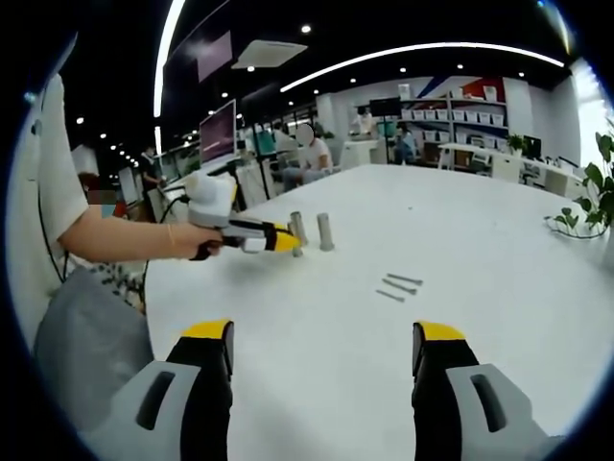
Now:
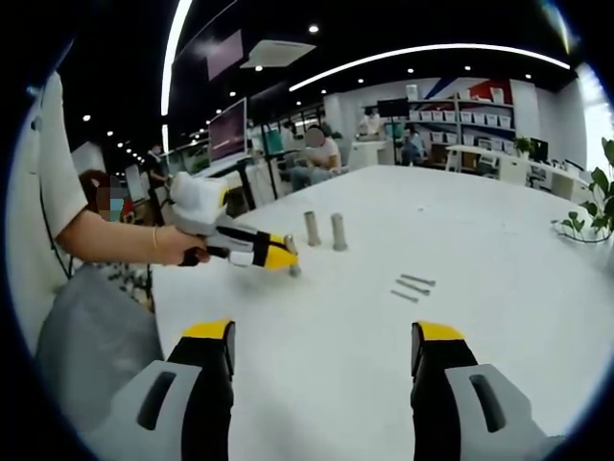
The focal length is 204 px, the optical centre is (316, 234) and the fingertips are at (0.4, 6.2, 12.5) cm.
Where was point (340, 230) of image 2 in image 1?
[326, 231]
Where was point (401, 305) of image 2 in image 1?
[388, 304]
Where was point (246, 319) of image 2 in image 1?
[242, 318]
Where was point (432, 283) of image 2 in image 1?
[419, 282]
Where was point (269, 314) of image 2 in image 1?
[261, 313]
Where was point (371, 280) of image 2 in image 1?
[359, 280]
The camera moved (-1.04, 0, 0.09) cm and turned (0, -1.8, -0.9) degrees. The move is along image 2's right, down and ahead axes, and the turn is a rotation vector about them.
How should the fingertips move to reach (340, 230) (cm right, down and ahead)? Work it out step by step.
Same point in image 1: (326, 231)
Lens distortion: small
Corrected for the turn = (326, 231) rotated by (0, 1.8, 0.9) degrees = (332, 231)
Parallax in x = 332 - 340 = -8 px, too small to triangulate
Depth by eye ≈ 34.6 cm
Right of the camera = (x - centre x) × depth / focal length = (340 - 316) × 34.6 / 204 = 4.1 cm
Down from the camera = (y - centre y) × depth / focal length = (230 - 234) × 34.6 / 204 = -0.7 cm
Offset = (right, down, depth) - fingertips = (4.1, -0.7, 34.6) - (0.4, 6.2, 12.5) = (3.7, -6.9, 22.1) cm
If I closed now, would that point be between the fingertips? no
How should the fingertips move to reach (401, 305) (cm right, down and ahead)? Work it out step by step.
Same point in image 1: (388, 304)
Lens distortion: too large to triangulate
Depth by eye ≈ 22.4 cm
Right of the camera ≈ 10.4 cm
Down from the camera ≈ 8.7 cm
Offset = (right, down, depth) - fingertips = (10.4, 8.7, 22.4) - (0.4, 6.2, 12.5) = (10.0, 2.5, 9.9) cm
If I closed now, would that point be between the fingertips? no
